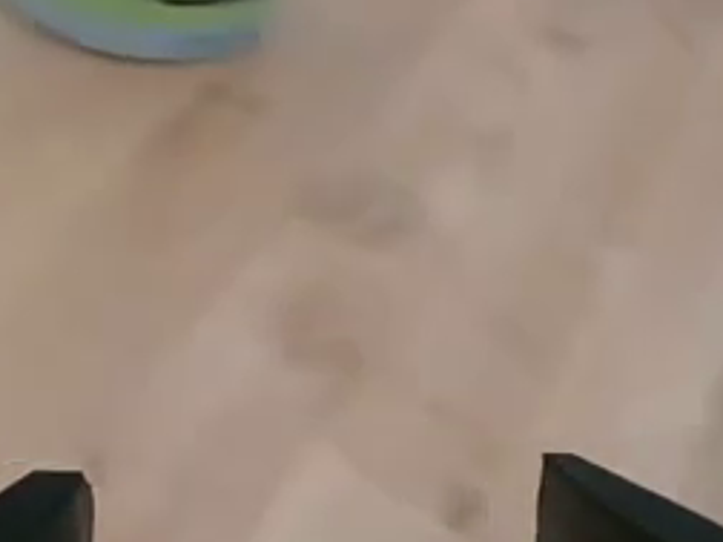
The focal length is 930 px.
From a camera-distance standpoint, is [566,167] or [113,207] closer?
[113,207]

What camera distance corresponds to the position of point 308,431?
0.249m

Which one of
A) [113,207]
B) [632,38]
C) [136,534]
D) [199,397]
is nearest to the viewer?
[136,534]

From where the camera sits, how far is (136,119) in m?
0.288

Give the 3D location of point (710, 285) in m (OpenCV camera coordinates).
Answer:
(0.118, 0.006, 0.341)

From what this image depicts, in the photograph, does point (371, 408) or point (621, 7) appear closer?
point (371, 408)

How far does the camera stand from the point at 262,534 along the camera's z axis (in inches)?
8.96

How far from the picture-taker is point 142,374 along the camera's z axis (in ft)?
0.786

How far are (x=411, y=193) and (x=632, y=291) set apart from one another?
8.1 centimetres

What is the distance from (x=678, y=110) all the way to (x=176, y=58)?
0.674ft

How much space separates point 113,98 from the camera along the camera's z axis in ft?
0.950

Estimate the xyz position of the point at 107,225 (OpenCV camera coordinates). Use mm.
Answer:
(-74, -13, 262)

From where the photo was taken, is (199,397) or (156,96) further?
(156,96)

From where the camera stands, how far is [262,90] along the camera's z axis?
0.315 metres

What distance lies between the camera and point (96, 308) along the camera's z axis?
0.246 m

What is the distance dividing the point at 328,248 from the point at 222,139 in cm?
5.0

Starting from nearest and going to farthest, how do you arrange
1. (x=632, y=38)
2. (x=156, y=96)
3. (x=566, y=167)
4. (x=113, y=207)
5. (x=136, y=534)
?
(x=136, y=534) < (x=113, y=207) < (x=156, y=96) < (x=566, y=167) < (x=632, y=38)

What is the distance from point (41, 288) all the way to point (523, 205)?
0.167m

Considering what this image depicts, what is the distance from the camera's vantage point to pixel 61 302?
242 mm

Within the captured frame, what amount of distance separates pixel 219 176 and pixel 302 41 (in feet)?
0.246

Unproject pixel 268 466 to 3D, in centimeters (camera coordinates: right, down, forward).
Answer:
(-2.5, 5.1, 23.9)

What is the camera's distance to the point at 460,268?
303 mm

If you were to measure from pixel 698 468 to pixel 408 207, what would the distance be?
4.66 inches
